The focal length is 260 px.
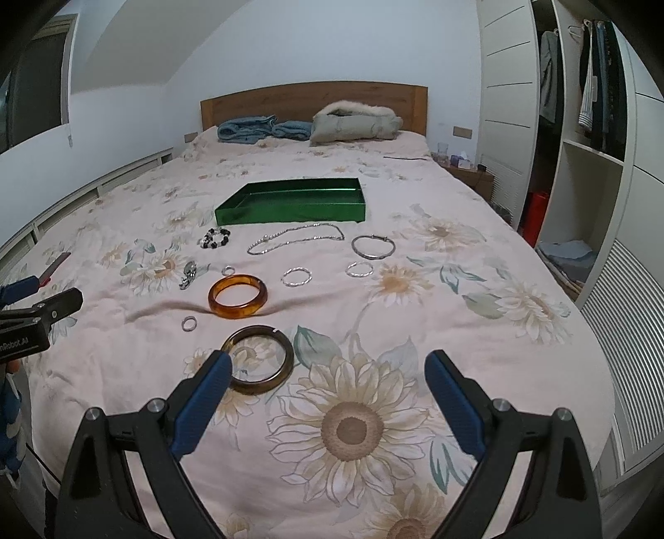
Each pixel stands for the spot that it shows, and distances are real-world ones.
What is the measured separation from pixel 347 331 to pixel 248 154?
1.391 m

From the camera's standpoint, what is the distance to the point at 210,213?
53.4cm

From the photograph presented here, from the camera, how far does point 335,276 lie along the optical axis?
331 millimetres

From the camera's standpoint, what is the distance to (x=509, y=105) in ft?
3.371

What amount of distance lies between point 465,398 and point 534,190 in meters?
1.636

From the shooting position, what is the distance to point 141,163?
5.197 feet

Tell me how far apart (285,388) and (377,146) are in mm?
1399

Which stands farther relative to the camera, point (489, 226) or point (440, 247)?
point (489, 226)

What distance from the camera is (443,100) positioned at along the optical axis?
1439 mm

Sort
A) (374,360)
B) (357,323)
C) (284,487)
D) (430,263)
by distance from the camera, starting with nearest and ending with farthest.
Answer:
1. (284,487)
2. (374,360)
3. (357,323)
4. (430,263)

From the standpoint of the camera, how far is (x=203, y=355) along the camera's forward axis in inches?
9.05

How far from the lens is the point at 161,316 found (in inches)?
10.79

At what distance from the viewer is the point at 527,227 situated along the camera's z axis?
1187 millimetres

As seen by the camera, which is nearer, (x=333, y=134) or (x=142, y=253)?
(x=142, y=253)

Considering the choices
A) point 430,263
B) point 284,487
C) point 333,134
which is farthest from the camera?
point 333,134

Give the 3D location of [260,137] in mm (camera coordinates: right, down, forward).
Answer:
(-456, -949, 1480)

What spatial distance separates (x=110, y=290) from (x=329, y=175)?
0.685 metres

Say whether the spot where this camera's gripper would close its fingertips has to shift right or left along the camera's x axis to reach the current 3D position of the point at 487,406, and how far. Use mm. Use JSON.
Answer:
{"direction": "right", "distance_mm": 50}

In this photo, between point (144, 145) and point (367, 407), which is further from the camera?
point (144, 145)

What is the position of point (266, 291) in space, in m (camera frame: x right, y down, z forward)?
(-0.076, 0.015, 0.304)

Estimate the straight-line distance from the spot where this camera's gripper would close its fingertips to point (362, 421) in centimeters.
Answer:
9.4

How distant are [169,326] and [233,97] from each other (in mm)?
2128

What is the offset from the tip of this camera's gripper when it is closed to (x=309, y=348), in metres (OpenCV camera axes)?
(-0.020, 0.031, 0.112)

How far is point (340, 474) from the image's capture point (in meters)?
0.146

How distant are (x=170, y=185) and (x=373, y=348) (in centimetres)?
105.2

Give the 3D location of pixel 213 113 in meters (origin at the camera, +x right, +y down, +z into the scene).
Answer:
(-0.987, -1.422, 1.679)

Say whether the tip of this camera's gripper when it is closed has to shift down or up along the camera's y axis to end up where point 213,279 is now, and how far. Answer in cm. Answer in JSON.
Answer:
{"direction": "up", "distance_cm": 3.7}
